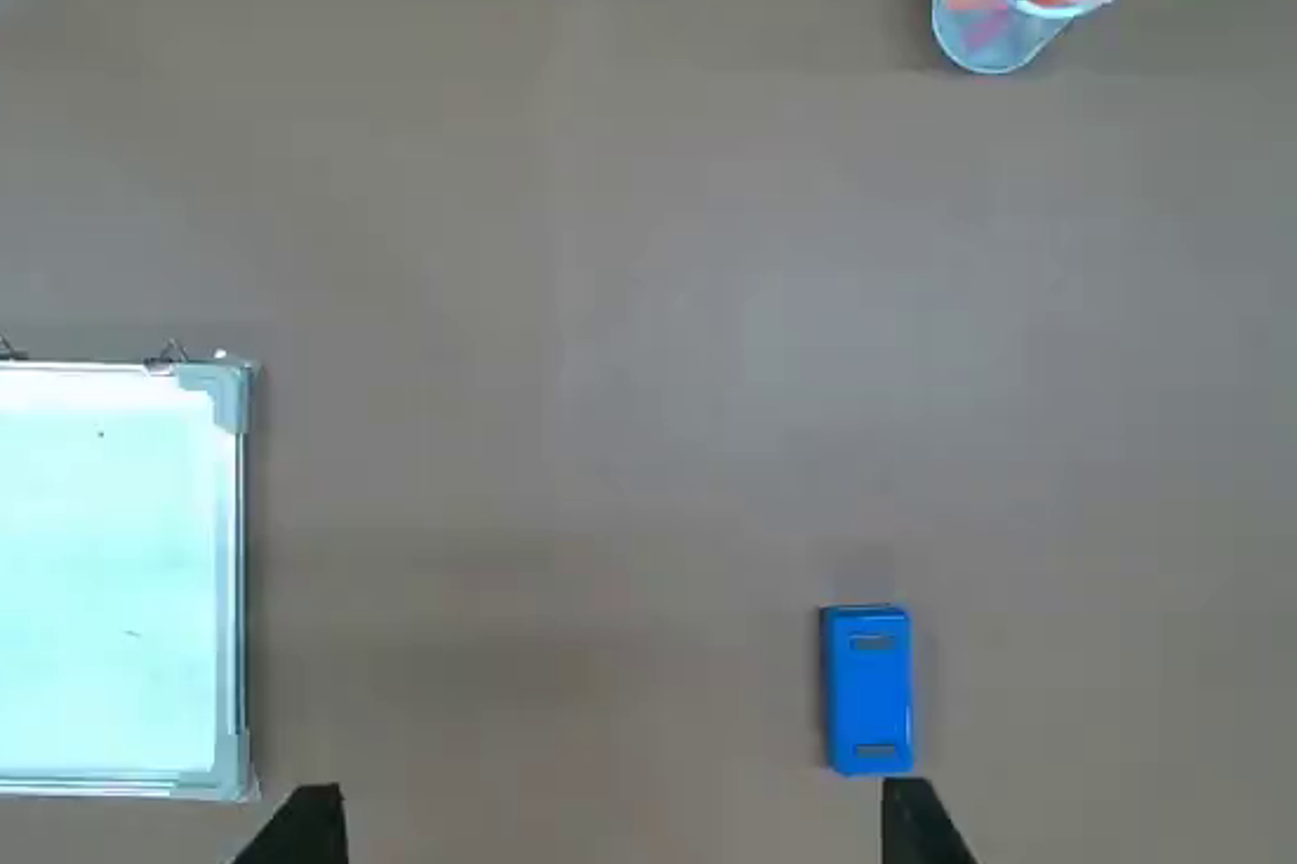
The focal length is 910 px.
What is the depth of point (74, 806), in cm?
62.9
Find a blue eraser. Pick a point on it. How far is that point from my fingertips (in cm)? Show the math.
Where the fingertips would meet: at (621, 785), depth ≈ 15.6 cm
Blue eraser: at (865, 639), depth ≈ 59.8 cm
Forward = object depth - fingertip depth = 59.8 - 15.6 = 44.2 cm
Right of the fingertips ≈ 13.5 cm
Down from the fingertips ≈ 5.9 cm
Total distance = sqrt(forward^2 + right^2 + down^2) = sqrt(44.2^2 + 13.5^2 + 5.9^2) = 46.6 cm
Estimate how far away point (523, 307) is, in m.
0.62
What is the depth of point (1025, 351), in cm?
62.2
